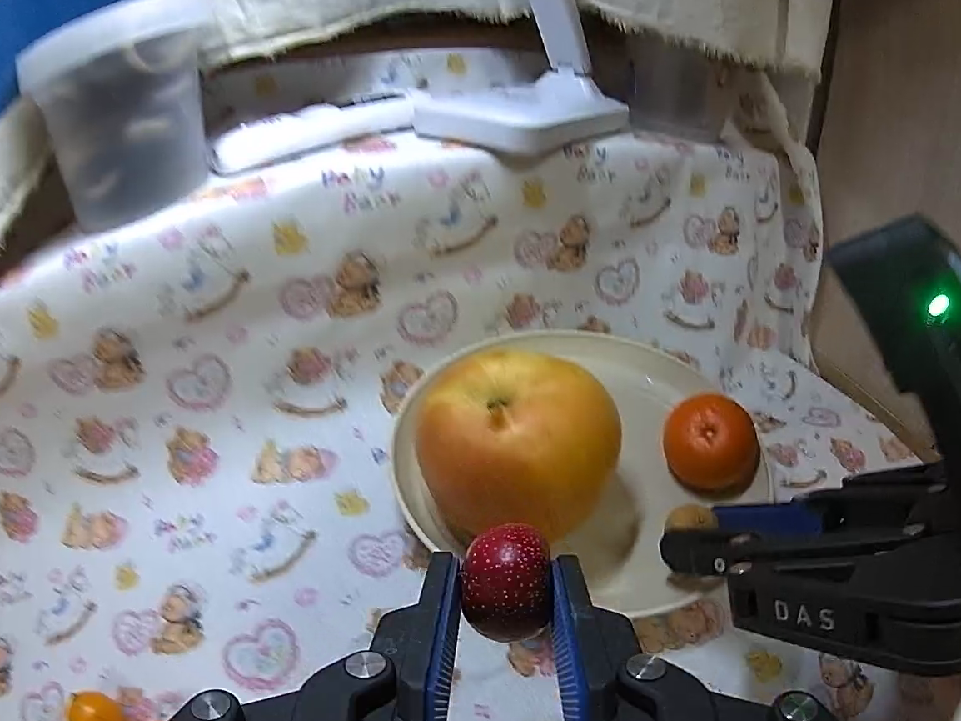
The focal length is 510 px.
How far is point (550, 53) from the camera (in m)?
0.26
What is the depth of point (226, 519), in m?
0.24
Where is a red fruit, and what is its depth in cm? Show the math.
Position in the image: (505, 582)
Edges: (505, 524), (505, 642)
Apparent size = 642 − 524 = 118 px
Real size ≈ 2.8 cm
Distance = focal length × real size / apparent size = 510 × 2.8 / 118 = 12.1 cm
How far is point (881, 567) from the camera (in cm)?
9.6
